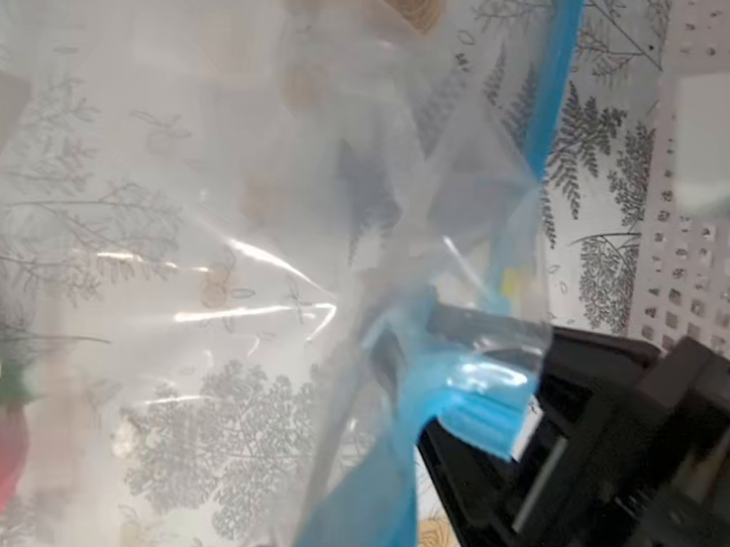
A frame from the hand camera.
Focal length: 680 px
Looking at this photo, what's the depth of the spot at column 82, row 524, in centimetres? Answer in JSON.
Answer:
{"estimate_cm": 25.0}
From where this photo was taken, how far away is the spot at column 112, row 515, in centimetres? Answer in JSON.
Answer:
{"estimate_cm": 25.5}
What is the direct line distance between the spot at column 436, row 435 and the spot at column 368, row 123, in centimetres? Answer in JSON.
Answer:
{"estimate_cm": 11.4}
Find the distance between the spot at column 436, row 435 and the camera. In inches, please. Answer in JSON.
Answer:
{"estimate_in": 8.7}
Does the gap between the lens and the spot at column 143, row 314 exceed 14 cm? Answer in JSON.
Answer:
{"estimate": true}
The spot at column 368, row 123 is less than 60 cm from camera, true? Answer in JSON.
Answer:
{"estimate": true}
